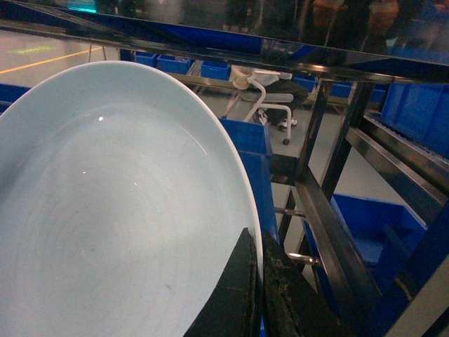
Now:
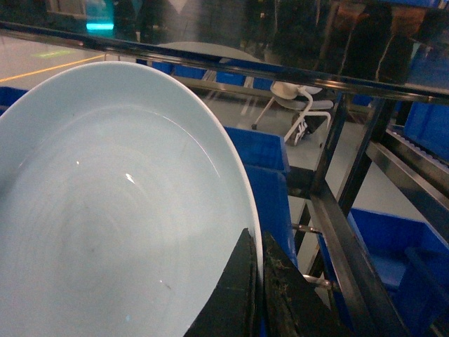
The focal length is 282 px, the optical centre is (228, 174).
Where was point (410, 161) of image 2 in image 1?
[386, 145]
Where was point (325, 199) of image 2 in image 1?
[309, 185]
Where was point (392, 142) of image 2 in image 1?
[370, 127]
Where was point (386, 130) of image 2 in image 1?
[364, 116]
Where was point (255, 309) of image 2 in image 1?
on the gripper
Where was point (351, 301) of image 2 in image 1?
[333, 275]
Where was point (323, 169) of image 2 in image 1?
[306, 156]
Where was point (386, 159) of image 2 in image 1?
[365, 144]
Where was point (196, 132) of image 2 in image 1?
moved
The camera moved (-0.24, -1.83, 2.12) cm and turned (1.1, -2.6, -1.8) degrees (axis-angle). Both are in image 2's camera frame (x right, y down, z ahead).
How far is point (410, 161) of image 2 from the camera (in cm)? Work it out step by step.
Match in image 1: (386, 145)
Lens distortion: small
Corrected for the turn = (386, 145) rotated by (-1.1, 2.6, 1.8) degrees = (404, 155)
Parallax in x = 404 − 410 = -6 px, too small to triangulate
Estimated depth ≈ 70.5 cm
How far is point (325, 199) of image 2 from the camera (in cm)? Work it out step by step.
Match in image 1: (309, 185)
Lens distortion: small
Corrected for the turn = (309, 185) rotated by (-1.1, 2.6, 1.8) degrees = (323, 193)
Parallax in y = 193 − 199 = -6 px, too small to triangulate
Estimated depth ≈ 90.9 cm
